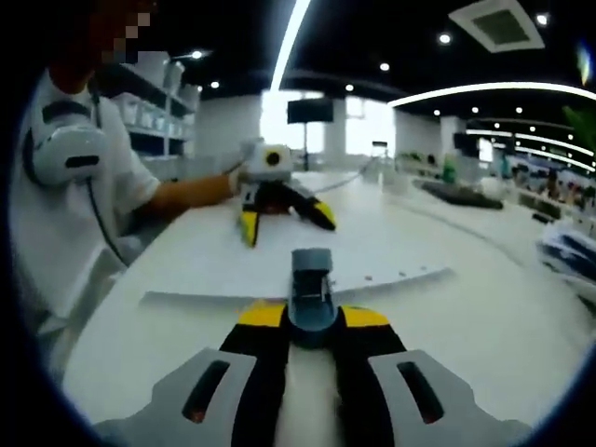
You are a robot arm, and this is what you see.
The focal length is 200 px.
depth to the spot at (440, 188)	22.0 in
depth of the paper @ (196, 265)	7.0 in
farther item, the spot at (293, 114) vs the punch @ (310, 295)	The spot at (293, 114)
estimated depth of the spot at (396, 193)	22.6 in
